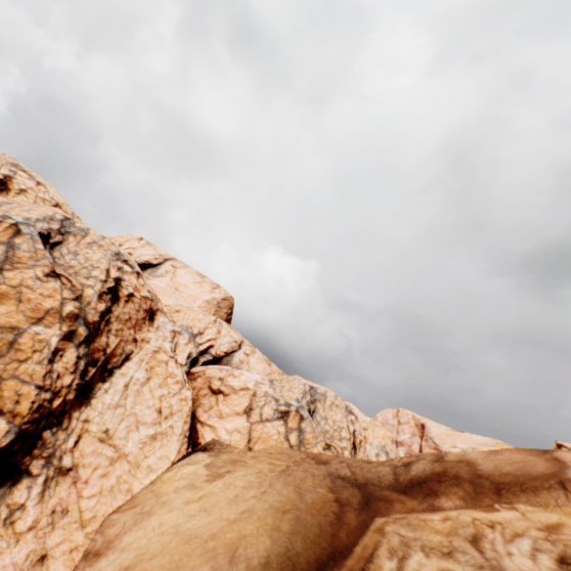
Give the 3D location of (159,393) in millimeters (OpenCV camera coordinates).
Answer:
(-10849, 9285, 27485)

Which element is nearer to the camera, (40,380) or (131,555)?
(131,555)

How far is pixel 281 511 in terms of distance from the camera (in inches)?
147

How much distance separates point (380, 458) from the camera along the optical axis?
45.2 m

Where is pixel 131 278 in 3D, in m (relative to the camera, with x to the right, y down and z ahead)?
(-12.84, -0.49, 26.87)

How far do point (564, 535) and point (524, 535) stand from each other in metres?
0.54

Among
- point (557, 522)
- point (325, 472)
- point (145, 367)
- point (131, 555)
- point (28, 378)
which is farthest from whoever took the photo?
point (145, 367)

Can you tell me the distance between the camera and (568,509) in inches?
188

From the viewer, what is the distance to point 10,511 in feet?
58.1

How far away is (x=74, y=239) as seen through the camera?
24.1 m

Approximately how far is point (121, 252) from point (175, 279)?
4211cm

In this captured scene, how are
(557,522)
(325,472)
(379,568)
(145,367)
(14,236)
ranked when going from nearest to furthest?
1. (379,568)
2. (557,522)
3. (325,472)
4. (14,236)
5. (145,367)

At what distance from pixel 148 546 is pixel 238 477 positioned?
1474 millimetres

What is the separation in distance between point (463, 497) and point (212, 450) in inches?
155

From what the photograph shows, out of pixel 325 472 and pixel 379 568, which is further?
pixel 325 472

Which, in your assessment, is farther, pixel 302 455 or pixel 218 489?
pixel 302 455

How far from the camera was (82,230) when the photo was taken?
81.3 ft

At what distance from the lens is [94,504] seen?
20.4 m

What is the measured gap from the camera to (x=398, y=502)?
4.83m

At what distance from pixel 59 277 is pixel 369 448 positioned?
4138 cm

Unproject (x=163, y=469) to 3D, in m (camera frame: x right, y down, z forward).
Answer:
(-9.58, 14.37, 24.94)

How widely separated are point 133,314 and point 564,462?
27405mm

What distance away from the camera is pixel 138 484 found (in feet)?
75.9
